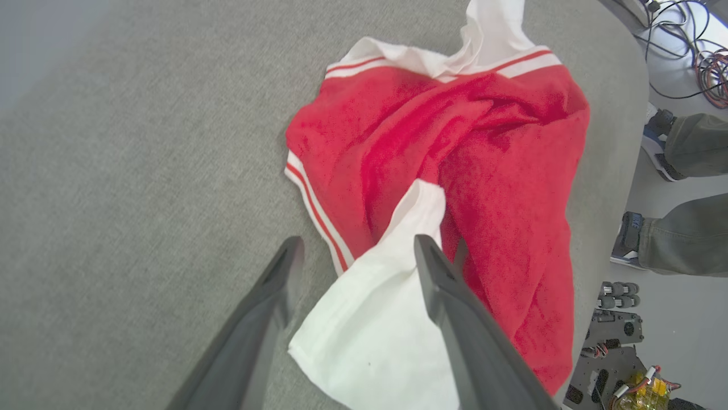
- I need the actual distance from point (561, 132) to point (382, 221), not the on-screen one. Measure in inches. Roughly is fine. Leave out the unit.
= 4
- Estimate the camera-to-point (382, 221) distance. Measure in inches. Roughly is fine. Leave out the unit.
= 6
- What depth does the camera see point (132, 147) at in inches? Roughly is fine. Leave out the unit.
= 7
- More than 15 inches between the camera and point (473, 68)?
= no
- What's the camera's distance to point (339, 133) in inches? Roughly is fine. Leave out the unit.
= 7
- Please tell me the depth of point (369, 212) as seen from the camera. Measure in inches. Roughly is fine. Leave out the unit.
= 6
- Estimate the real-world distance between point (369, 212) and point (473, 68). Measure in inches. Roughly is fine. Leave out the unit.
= 4
